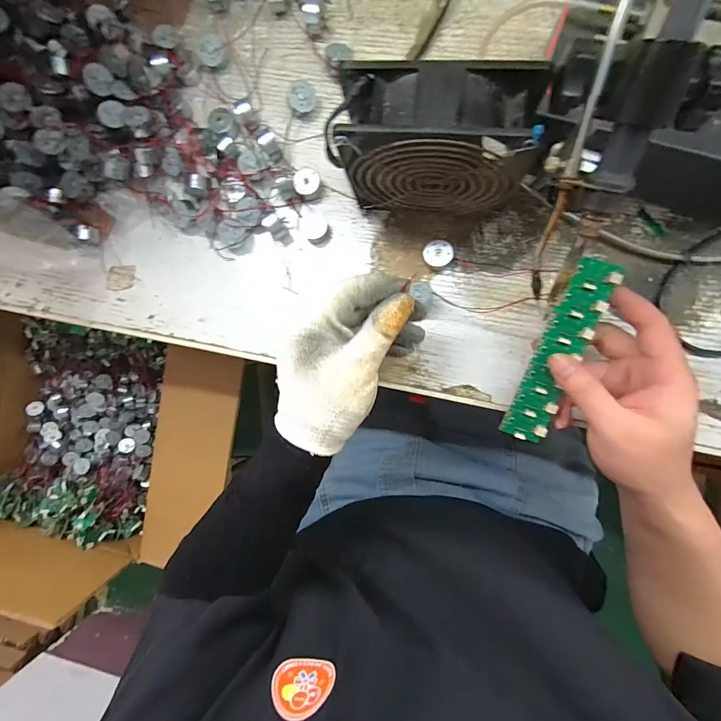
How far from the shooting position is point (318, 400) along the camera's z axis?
23.7 centimetres

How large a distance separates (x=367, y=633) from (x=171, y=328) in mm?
308

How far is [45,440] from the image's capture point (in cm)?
59.1

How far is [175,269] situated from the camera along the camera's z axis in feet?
1.163

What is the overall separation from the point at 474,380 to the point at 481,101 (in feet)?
0.659

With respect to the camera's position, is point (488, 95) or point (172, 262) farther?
point (172, 262)

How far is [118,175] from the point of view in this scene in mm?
326

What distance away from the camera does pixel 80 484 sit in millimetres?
573

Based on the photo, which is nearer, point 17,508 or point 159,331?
point 159,331

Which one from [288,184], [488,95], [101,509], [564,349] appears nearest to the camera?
[488,95]

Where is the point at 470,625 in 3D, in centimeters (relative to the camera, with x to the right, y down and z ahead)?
(8.3, 19.9, 27.9)

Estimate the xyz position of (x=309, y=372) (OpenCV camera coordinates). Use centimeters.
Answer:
(-3.3, 0.8, 23.7)

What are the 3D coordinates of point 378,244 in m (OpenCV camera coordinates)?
(0.016, -0.103, 0.330)

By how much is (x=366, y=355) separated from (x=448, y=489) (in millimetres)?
264

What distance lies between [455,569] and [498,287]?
25.5 centimetres

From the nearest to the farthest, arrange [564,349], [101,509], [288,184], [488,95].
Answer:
1. [488,95]
2. [564,349]
3. [288,184]
4. [101,509]

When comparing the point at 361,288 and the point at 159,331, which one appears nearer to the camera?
the point at 361,288

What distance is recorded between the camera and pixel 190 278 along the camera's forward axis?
0.354m

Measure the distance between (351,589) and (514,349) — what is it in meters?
0.248

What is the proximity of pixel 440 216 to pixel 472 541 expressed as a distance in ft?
1.049

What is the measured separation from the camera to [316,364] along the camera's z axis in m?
0.236

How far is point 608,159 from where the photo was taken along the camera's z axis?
0.609ft

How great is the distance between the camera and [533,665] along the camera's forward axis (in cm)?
25.2
